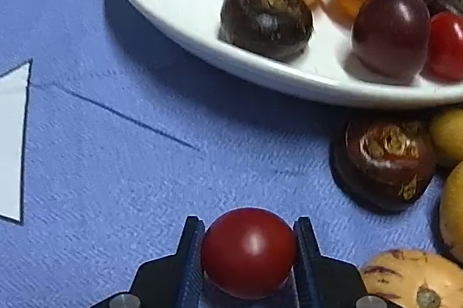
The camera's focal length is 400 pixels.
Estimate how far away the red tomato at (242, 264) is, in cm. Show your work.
True size ~ 2.7 cm
Endpoints: (229, 295), (266, 210)
Apparent size = sqrt((266 - 229)**2 + (295 - 210)**2) = 93 px
Depth = focal length * true size / apparent size = 400 * 2.7 / 93 = 11.6 cm
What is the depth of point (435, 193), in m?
0.159
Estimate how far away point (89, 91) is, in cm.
17.7
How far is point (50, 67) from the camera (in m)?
0.185
